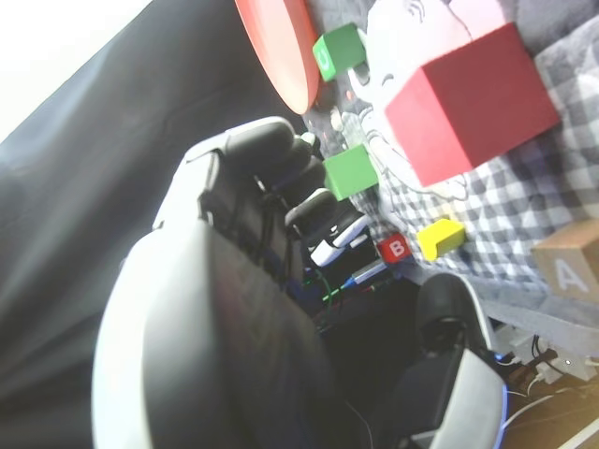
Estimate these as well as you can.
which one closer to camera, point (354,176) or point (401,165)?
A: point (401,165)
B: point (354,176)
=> A
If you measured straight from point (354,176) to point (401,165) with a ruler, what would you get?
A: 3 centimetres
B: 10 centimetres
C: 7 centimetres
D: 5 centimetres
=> C
